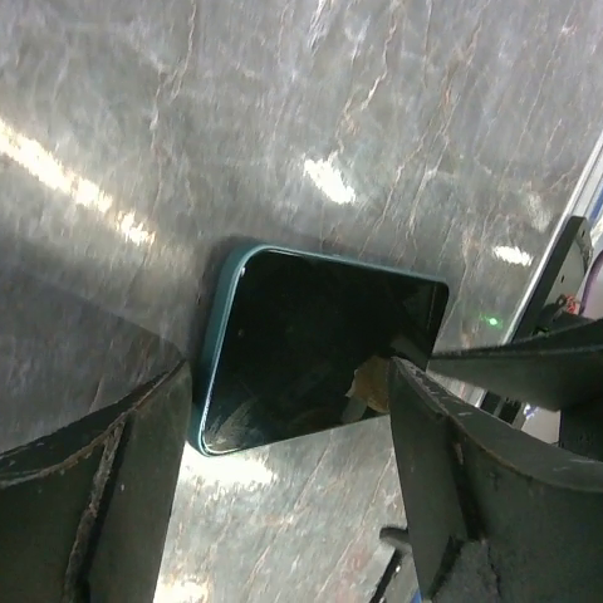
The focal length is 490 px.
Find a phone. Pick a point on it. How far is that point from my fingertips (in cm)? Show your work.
Where the fingertips would meet: at (286, 365), depth ≈ 14.9 cm
Phone: at (300, 320), depth ≈ 17.0 cm
Forward = object depth − fingertip depth = 17.0 − 14.9 = 2.1 cm
Right of the fingertips ≈ 0.5 cm
Down from the fingertips ≈ -1.3 cm
Total distance = √(forward² + right² + down²) = √(2.1² + 0.5² + (-1.3)²) = 2.5 cm
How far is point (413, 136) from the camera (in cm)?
20.1
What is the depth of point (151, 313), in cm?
13.8
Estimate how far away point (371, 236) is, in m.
0.201
